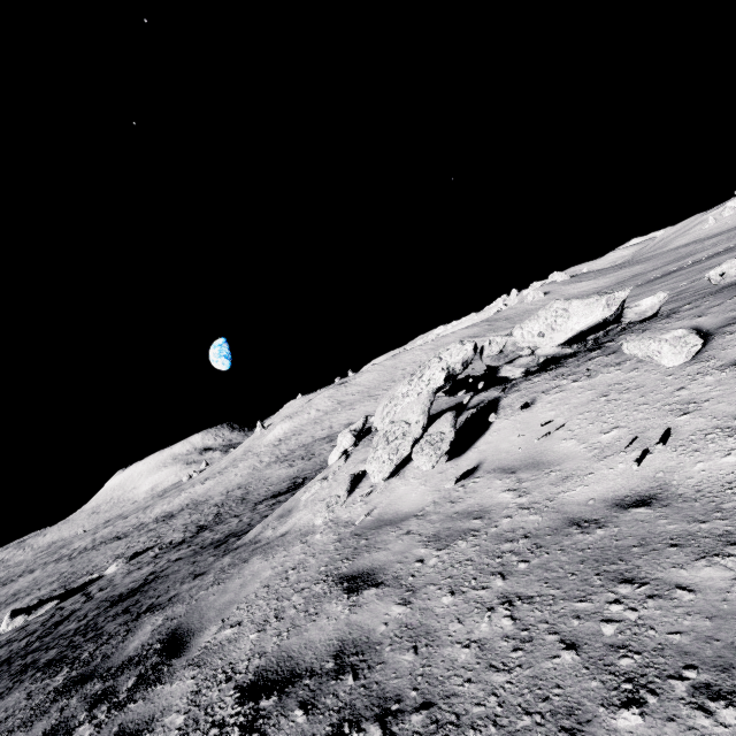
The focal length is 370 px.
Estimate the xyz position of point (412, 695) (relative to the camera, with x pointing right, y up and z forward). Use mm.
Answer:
(219, -1621, 1823)

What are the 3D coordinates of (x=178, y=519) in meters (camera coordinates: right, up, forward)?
(-23.26, -18.59, 45.25)

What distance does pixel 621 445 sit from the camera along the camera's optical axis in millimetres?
3217

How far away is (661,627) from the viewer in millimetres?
1585

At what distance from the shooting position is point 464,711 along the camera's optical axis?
1.62 metres

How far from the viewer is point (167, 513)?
58406 mm

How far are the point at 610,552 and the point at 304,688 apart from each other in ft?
6.58

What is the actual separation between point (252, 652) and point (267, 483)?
39524 mm

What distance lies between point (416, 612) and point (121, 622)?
723 cm

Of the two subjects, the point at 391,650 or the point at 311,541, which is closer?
the point at 391,650

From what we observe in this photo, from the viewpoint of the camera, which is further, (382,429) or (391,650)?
(382,429)

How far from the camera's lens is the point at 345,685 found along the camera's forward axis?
209 centimetres

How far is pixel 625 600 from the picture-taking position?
1801 mm

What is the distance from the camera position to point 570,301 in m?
5.72

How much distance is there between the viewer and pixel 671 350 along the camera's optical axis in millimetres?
3422

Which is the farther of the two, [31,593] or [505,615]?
[31,593]

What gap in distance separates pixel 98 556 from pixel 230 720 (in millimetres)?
59825

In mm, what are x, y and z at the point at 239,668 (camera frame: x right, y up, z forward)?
(-972, -2279, 2789)

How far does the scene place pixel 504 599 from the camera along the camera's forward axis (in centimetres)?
219

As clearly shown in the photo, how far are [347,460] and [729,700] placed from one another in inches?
288

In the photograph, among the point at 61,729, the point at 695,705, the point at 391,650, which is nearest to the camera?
the point at 695,705

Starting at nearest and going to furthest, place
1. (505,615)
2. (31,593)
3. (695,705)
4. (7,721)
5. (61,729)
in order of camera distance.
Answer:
(695,705)
(505,615)
(61,729)
(7,721)
(31,593)

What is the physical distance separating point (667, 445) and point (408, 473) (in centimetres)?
329
